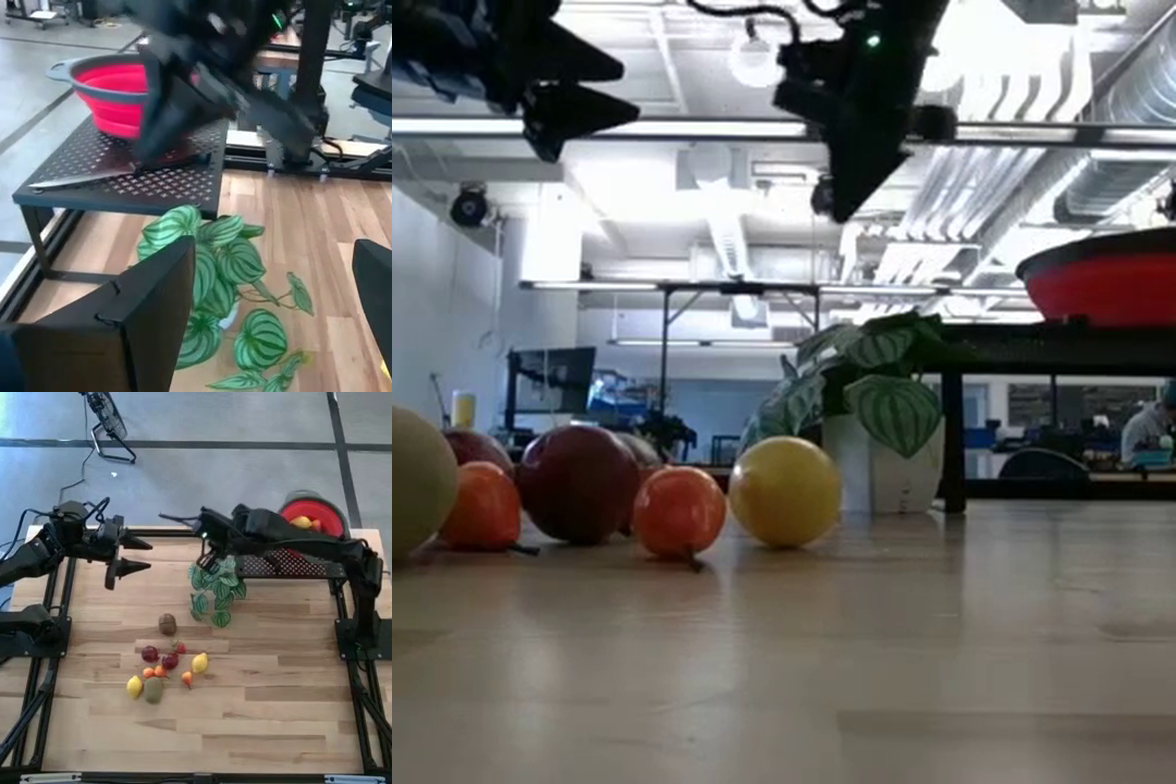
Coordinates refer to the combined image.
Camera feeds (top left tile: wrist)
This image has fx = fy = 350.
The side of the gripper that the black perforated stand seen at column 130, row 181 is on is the left.
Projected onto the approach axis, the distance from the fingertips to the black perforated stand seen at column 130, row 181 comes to 0.305 meters.
